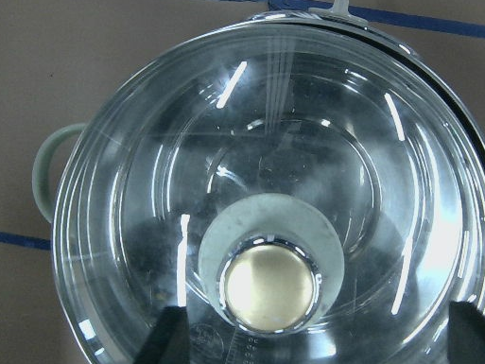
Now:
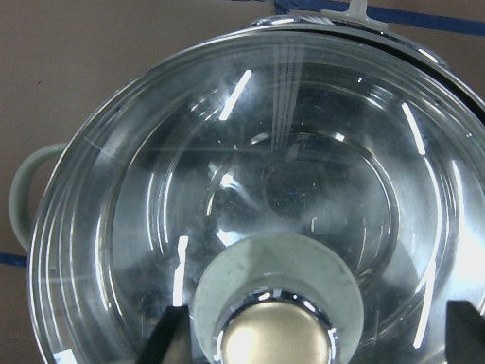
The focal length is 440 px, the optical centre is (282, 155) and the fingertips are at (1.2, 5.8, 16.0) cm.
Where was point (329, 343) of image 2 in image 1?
[314, 282]
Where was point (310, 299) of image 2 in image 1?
[299, 245]
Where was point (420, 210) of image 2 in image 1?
[399, 190]
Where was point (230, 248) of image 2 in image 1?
[229, 207]
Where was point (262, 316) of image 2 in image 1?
[258, 256]
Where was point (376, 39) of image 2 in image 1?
[357, 31]
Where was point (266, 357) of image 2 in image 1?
[260, 290]
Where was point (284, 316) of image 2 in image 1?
[276, 257]
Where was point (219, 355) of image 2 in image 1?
[222, 294]
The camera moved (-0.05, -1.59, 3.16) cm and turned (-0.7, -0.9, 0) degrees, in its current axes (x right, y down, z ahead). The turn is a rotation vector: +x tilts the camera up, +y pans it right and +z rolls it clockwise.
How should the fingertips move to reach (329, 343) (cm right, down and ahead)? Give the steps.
Match in image 1: (314, 282)
Lens distortion: small
With the camera's turn undone = (314, 282) rotated by (0.7, 0.9, 0) degrees = (321, 276)
Disparity in y = 276 − 343 = -67 px
Pixels from centre = 276 − 155 = 121 px
Depth = (focal length × move down − pixels from centre × move ahead) ÷ disparity = (440 × (-1.59) − 121 × 3.16) ÷ (-67) = (-699.6 − 382.36) ÷ (-67) = -1081.96 ÷ (-67) = 16.1 cm
Right of the camera = (x − centre x) × depth ÷ focal length = (329 − 282) × 16.1 ÷ 440 = 1.7 cm
Down from the camera = (y − centre y) × depth ÷ focal length = (343 − 155) × 16.1 ÷ 440 = 6.9 cm
Offset = (right, down, depth) − fingertips = (1.7, 6.9, 16.1) − (1.2, 5.8, 16.0) = (0.5, 1.1, 0.1) cm
Between the fingers? maybe
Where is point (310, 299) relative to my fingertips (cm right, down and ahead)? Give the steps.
Match in image 1: (299, 245)
Lens distortion: small
With the camera's turn undone = (299, 245) rotated by (0.7, 0.9, 0) degrees = (306, 239)
Disparity in y = 239 − 299 = -60 px
Pixels from centre = 239 − 155 = 84 px
Depth = (focal length × move down − pixels from centre × move ahead) ÷ disparity = (440 × (-1.59) − 84 × 3.16) ÷ (-60) = (-699.6 − 265.44) ÷ (-60) = -965.04 ÷ (-60) = 16.1 cm
Right of the camera = (x − centre x) × depth ÷ focal length = (310 − 282) × 16.1 ÷ 440 = 1.0 cm
Down from the camera = (y − centre y) × depth ÷ focal length = (299 − 155) × 16.1 ÷ 440 = 5.3 cm
Offset = (right, down, depth) − fingertips = (1.0, 5.3, 16.1) − (1.2, 5.8, 16.0) = (-0.2, -0.5, 0.1) cm
Between the fingers? yes
